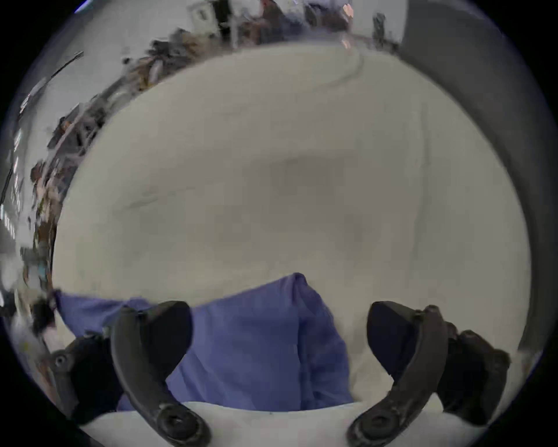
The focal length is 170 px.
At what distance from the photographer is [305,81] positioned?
254 millimetres

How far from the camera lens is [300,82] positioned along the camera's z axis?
0.831 feet
